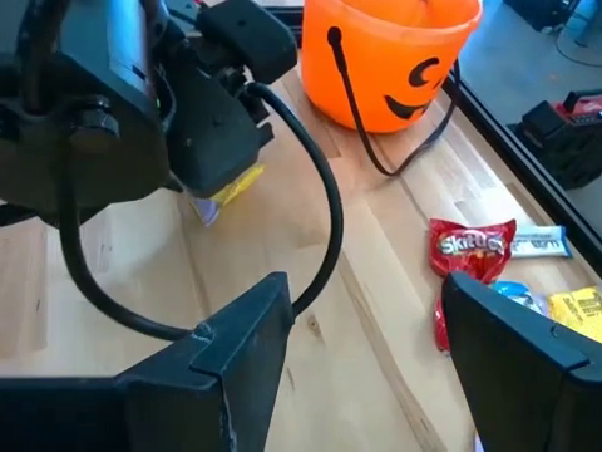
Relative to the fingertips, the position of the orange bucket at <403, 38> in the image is higher.
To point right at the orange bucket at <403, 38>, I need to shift 4.4 cm right and 8.0 cm up.
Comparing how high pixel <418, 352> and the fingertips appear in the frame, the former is lower.
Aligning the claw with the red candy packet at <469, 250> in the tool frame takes 10.4 cm right and 8.9 cm down.
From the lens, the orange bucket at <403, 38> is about 33.3 cm away.
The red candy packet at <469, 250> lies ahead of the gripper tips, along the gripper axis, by 22.3 cm.
